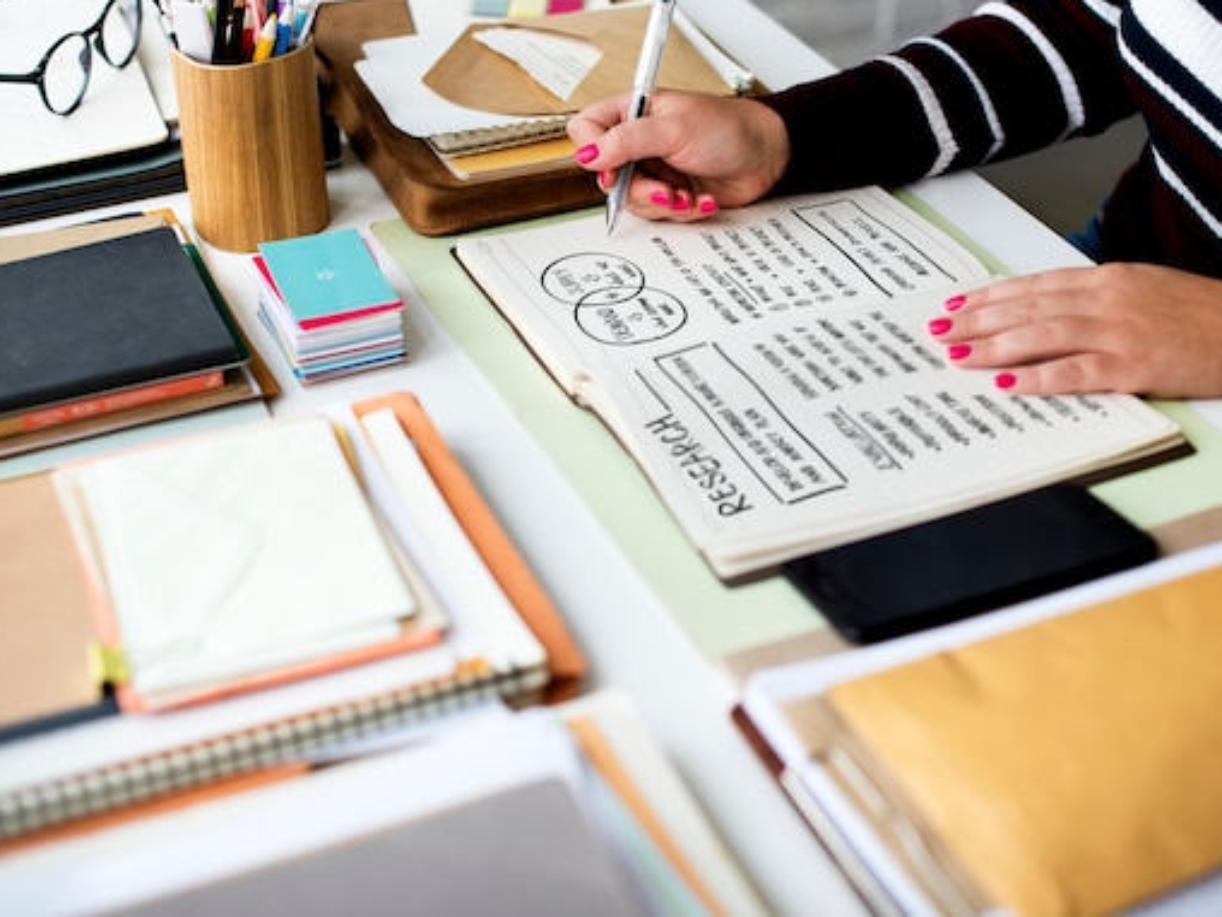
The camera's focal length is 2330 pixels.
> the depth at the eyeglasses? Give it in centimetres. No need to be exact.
133
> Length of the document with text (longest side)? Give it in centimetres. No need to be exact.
35
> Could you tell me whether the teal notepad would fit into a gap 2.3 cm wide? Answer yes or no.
no
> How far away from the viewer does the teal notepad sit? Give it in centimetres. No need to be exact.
110
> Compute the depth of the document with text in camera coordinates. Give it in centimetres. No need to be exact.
109
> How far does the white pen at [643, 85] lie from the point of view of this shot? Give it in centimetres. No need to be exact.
121
